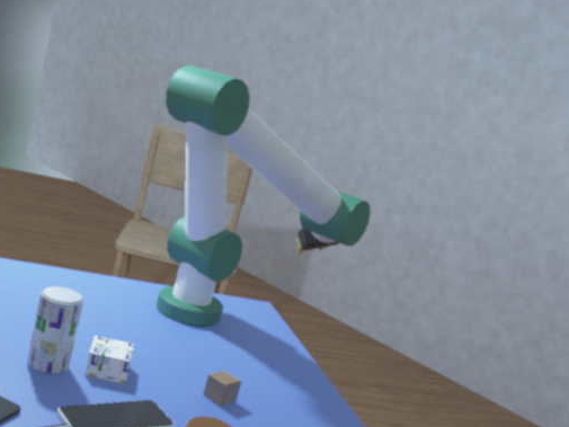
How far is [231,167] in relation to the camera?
286.6 centimetres

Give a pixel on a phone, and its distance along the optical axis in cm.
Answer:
[115, 419], 99.6 cm

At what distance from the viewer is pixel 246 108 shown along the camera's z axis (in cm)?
135.2

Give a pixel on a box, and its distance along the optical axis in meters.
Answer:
(109, 359), 1.111 meters

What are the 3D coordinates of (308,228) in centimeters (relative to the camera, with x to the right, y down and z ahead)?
(5.1, 3.2, 162.9)

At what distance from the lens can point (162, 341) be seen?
1328 millimetres

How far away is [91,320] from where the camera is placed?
133.0 centimetres

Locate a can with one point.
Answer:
[54,330]

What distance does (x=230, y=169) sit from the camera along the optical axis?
9.409ft

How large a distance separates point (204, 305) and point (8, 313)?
39.8 centimetres

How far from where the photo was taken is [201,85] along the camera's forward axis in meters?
1.294

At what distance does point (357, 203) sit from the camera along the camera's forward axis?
1.571m

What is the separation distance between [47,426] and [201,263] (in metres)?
0.567

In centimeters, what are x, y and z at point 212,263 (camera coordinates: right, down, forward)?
(-14.1, 9.7, 142.4)

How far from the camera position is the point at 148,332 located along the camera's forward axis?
1.349 meters
